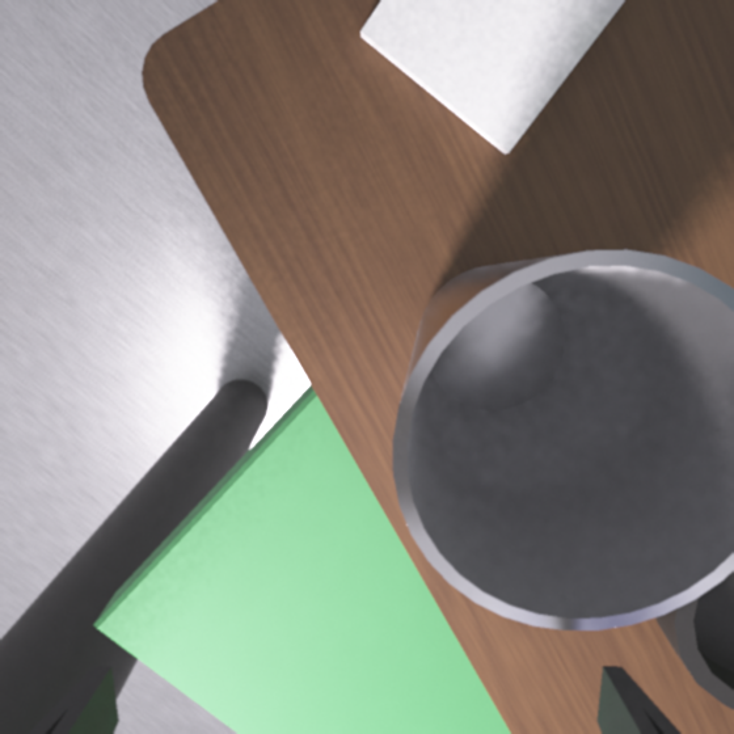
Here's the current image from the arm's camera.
* **viewer distance to the tile at pixel [489, 54]:** 208 mm
* **more distant of the cup at pixel [573, 437] / the spot at pixel [47, 418]:** the spot at pixel [47, 418]
* **measured depth of the spot at pixel [181, 683]:** 279 mm
* **distance between the spot at pixel [224, 273] and the tile at pixel [489, 54]:** 831 mm
* **measured depth of the spot at pixel [371, 125]:** 221 mm
